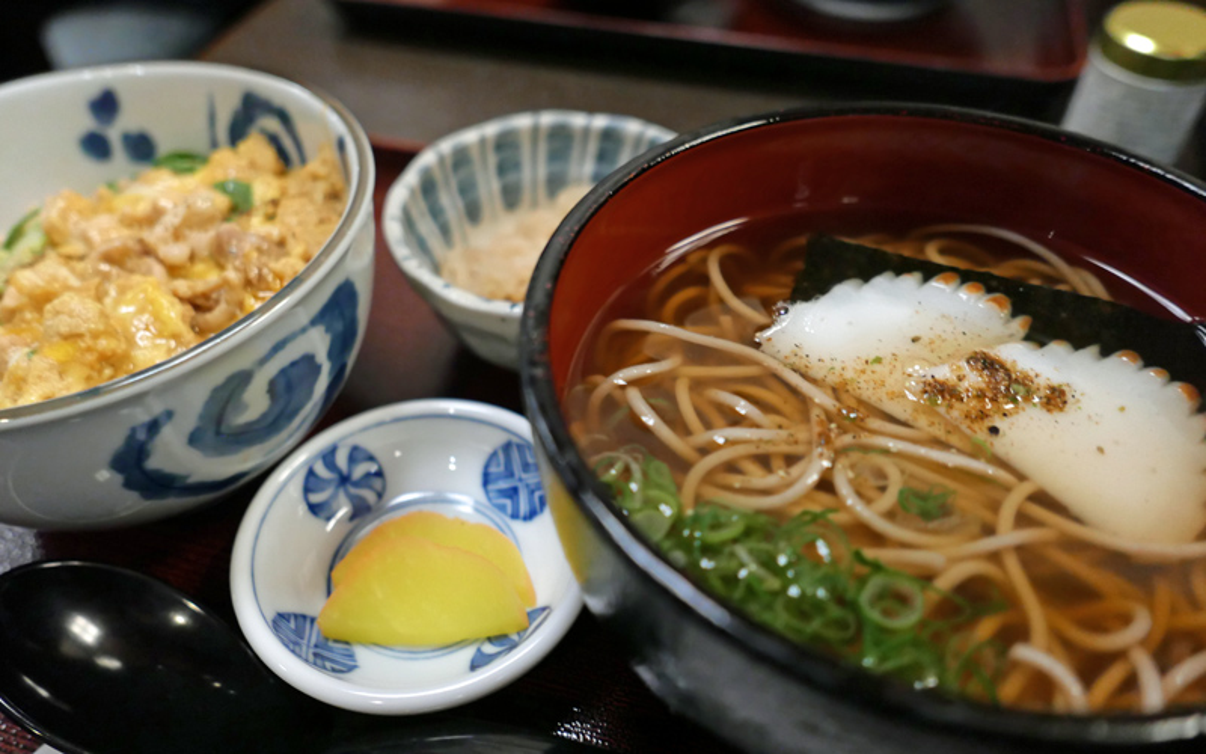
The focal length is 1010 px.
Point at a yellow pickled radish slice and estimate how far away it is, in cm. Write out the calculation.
Position in the image: (421, 597)
Endpoints: (327, 600), (517, 594)
Apparent size = sqrt((517 - 327)^2 + (600 - 594)^2) = 190 px
Physical size: about 4.3 cm
Distance from the camera = focal length * physical size / apparent size = 1010 * 4.3 / 190 = 22.9 cm
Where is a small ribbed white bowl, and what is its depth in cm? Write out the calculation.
Position in the image: (496, 195)
Endpoints: (412, 285), (608, 113)
Apparent size = sqrt((608 - 412)^2 + (285 - 113)^2) = 261 px
Physical size: about 8.9 cm
Distance from the camera = focal length * physical size / apparent size = 1010 * 8.9 / 261 = 34.4 cm
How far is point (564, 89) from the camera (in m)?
0.43
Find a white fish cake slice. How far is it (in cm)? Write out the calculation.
Position in the image: (888, 337)
Endpoints: (762, 349), (1027, 318)
Apparent size = sqrt((1027 - 762)^2 + (349 - 318)^2) = 267 px
Physical size: about 6.0 cm
Distance from the camera = focal length * physical size / apparent size = 1010 * 6.0 / 267 = 22.7 cm
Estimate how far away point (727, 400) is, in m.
0.22
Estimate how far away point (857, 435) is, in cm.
21.2
